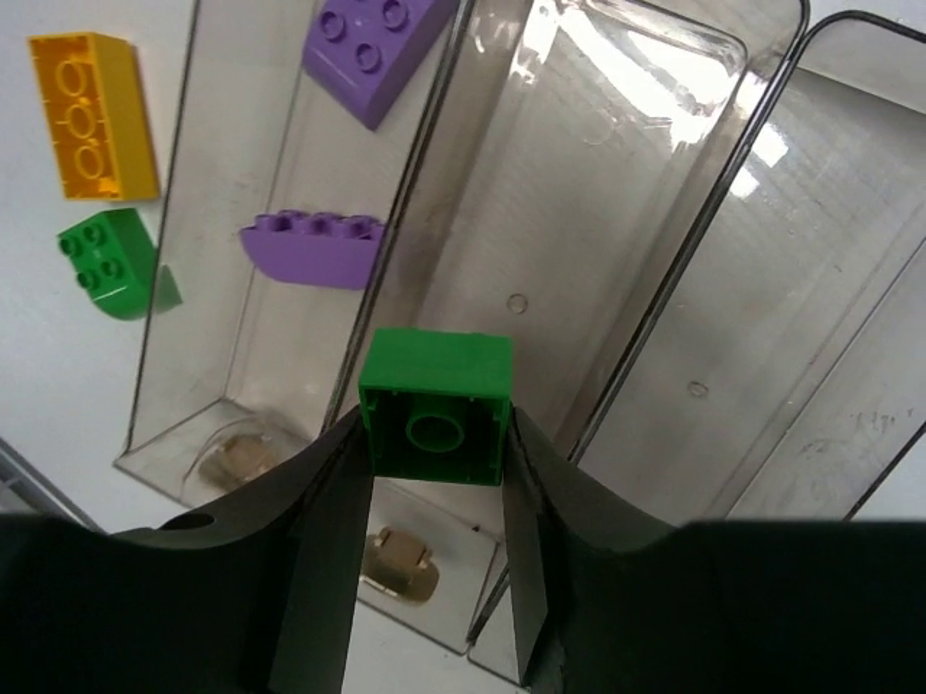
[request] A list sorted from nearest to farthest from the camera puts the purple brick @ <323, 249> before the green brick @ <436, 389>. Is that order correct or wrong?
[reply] Wrong
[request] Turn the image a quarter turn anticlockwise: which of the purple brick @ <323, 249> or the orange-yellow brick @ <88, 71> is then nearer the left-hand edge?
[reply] The orange-yellow brick
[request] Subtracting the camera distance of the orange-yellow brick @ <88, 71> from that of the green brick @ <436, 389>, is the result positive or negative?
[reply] Negative
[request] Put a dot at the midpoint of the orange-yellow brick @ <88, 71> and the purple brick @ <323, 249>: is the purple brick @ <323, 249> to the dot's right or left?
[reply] Right
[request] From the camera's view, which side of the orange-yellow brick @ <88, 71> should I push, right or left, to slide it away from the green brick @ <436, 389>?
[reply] Right
